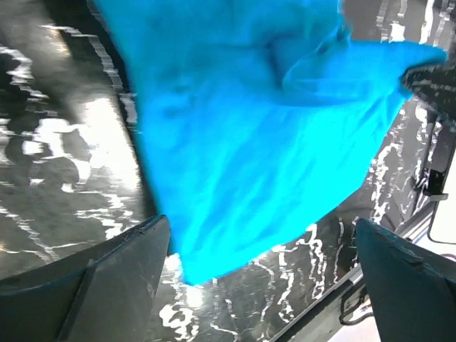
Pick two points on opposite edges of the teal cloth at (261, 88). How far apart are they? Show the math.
Actual span ~ 17.1 cm
Edges: (139, 130), (401, 41)
Apparent span = sqrt((401 - 139)**2 + (130 - 41)**2) = 277 px
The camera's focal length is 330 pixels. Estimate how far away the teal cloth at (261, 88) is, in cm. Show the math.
Distance from the camera = focal length * actual span / apparent span = 330 * 17.1 / 277 = 20.4 cm
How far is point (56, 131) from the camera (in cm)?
17.3
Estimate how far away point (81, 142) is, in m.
0.184
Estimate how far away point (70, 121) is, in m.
0.175
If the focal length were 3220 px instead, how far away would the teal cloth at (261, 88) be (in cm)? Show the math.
Distance from the camera = focal length * actual span / apparent span = 3220 * 17.1 / 277 = 198.8 cm
